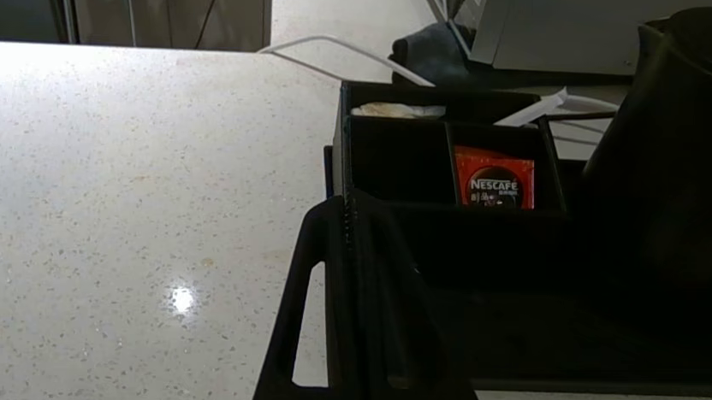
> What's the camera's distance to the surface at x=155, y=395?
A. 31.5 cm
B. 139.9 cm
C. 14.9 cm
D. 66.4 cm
A. 31.5 cm
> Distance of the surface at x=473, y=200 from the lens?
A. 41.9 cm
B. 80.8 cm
A. 41.9 cm
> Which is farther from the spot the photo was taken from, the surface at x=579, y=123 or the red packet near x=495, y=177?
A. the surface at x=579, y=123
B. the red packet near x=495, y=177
A. the surface at x=579, y=123
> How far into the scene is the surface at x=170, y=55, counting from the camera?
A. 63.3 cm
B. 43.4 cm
A. 63.3 cm
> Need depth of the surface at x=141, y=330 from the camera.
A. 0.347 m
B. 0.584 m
A. 0.347 m
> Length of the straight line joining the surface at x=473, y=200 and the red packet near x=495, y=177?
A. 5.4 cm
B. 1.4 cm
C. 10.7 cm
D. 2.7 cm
D. 2.7 cm
